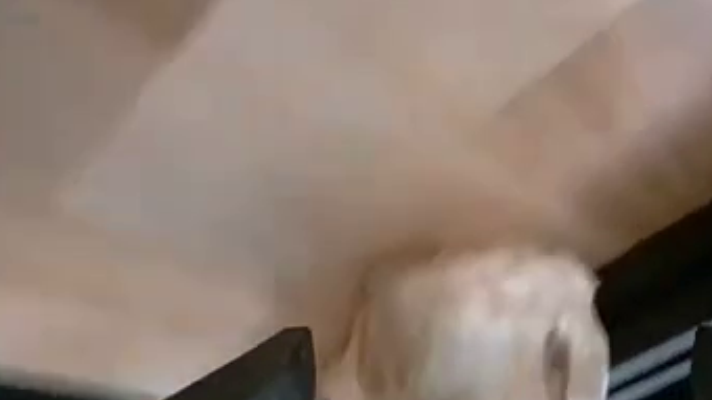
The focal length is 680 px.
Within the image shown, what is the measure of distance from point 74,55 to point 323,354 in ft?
0.260

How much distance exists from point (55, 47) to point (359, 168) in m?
0.042

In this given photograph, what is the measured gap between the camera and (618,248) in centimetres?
12.5

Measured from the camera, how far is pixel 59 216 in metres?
0.105

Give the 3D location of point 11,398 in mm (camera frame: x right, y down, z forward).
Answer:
(-64, 38, 137)

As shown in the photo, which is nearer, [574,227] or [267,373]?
[267,373]

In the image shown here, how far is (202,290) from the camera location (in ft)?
0.402

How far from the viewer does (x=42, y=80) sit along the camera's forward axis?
0.288 feet

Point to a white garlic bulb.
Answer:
[474,384]

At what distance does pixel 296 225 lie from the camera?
0.369 ft

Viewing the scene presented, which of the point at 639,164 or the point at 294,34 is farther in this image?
the point at 639,164

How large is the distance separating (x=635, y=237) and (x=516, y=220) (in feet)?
0.088

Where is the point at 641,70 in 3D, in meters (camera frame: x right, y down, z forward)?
(0.041, -0.019, 0.094)

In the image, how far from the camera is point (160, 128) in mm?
95

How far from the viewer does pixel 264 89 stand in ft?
0.302

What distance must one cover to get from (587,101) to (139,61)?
0.198 feet

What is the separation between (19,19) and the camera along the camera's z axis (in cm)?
8.2

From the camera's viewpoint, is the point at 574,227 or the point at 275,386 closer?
the point at 275,386
